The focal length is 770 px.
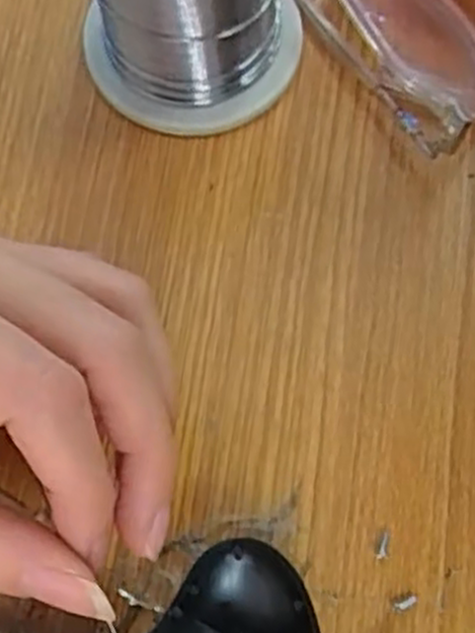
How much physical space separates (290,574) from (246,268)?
9.0 centimetres

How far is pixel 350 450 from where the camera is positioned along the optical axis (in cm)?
19.6

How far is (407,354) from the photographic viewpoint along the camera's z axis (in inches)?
8.20

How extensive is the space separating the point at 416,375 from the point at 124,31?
0.394ft

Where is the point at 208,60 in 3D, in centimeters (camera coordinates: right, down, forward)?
(-0.7, -6.7, 23.4)

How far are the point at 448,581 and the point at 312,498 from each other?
0.040m

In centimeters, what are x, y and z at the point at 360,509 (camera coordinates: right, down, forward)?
(3.2, 4.9, 19.0)

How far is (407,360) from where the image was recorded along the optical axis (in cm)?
20.8

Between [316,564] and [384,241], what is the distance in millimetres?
93

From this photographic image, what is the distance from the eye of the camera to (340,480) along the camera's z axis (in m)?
0.193

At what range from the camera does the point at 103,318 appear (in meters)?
0.161

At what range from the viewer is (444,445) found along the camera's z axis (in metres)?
0.197

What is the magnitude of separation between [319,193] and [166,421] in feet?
0.313

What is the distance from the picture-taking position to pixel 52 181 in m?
0.240

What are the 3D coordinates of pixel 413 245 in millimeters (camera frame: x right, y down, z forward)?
(50, -18, 223)

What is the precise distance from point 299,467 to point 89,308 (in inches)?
2.72

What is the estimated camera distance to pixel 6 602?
185 millimetres

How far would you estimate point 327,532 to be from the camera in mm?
188
